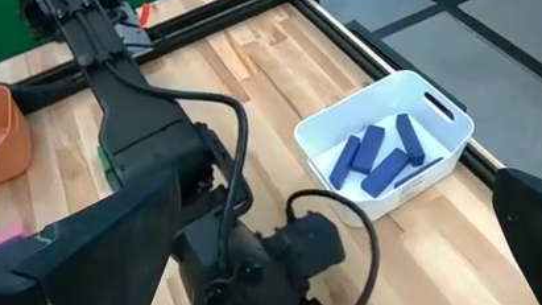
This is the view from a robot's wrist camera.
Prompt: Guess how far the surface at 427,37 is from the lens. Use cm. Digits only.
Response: 194.4

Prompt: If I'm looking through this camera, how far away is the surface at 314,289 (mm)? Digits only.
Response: 500

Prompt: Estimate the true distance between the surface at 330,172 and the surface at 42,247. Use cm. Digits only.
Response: 52.6

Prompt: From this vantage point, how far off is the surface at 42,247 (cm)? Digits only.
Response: 7.1

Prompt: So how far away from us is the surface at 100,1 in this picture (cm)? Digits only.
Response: 40.9

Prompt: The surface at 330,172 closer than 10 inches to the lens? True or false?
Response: False.

